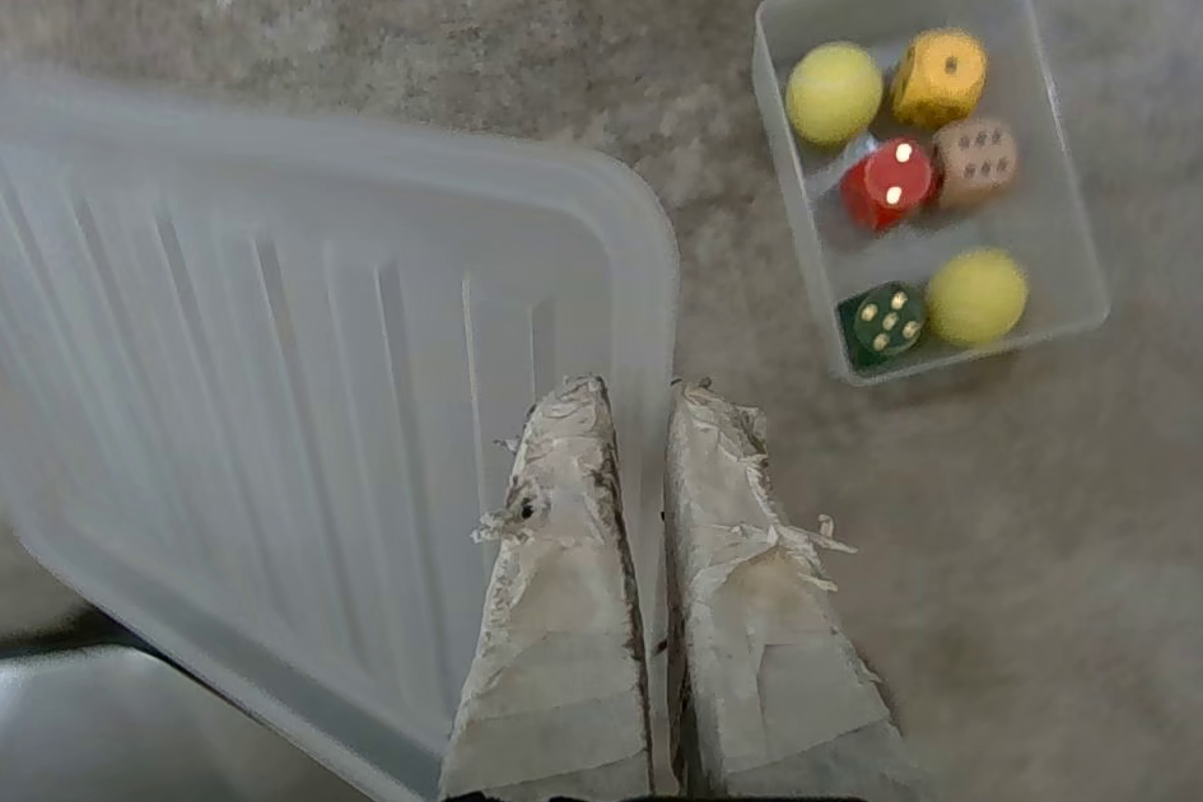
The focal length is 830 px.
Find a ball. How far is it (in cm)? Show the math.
Position in the image: (837, 85)
Opposite edges: (801, 60), (866, 126)
Apparent size = √((866 - 801)² + (126 - 60)²) = 93 px
True size ≈ 6.5 cm
Depth = focal length × true size / apparent size = 830 × 6.5 / 93 = 58.0 cm
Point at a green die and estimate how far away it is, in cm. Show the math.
Position in the image: (882, 315)
Opposite edges: (844, 340), (923, 305)
Apparent size = √((923 - 844)² + (340 - 305)²) = 86 px
True size ≈ 5.9 cm
Depth = focal length × true size / apparent size = 830 × 5.9 / 86 = 56.9 cm
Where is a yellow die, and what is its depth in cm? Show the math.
Position in the image: (938, 82)
Opposite edges: (895, 78), (985, 78)
Apparent size = 985 - 895 = 90 px
True size ≈ 5.9 cm
Depth = focal length × true size / apparent size = 830 × 5.9 / 90 = 54.4 cm
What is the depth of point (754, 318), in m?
0.631
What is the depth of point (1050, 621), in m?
0.626
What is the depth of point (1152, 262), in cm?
62.1
